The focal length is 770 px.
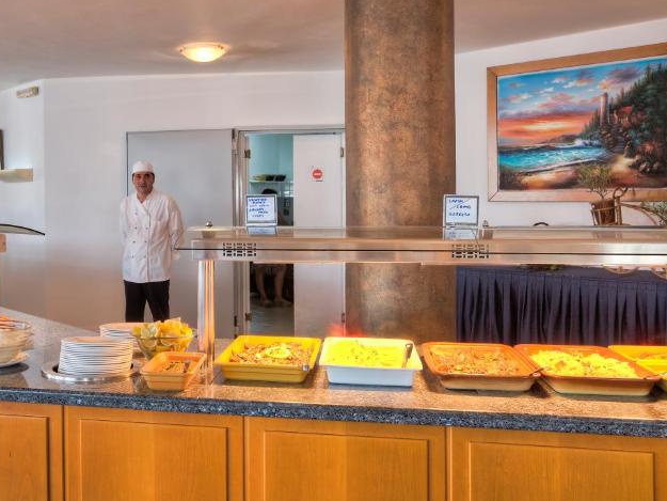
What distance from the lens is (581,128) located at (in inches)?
242

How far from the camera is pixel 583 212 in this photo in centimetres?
623

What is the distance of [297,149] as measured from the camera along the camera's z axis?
730cm

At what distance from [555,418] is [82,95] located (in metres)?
6.58

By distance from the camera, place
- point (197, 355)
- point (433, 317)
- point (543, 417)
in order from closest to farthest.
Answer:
point (543, 417) → point (197, 355) → point (433, 317)

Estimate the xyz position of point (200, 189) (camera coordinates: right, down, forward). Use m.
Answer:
(-1.31, -0.59, 7.47)

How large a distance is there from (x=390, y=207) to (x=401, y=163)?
24 cm

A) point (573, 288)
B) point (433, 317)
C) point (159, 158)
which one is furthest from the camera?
point (159, 158)

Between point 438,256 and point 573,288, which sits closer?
point 438,256

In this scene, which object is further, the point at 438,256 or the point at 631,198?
the point at 631,198

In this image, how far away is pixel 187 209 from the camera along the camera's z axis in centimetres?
748

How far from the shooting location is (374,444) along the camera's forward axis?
85.9 inches

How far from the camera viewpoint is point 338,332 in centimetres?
665

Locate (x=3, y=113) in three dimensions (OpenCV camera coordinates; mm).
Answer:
(-3607, -1499, 8220)

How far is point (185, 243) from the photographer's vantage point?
103 inches

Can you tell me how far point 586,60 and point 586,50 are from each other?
80mm

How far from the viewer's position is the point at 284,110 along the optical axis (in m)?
7.24

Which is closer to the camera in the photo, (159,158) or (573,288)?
(573,288)

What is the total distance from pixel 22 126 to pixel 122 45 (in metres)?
2.37

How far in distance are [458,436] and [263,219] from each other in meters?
1.02

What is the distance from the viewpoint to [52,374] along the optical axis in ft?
8.20

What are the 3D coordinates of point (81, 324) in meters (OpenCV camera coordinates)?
(-2.61, 0.76, 7.76)

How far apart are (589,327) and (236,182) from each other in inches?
140
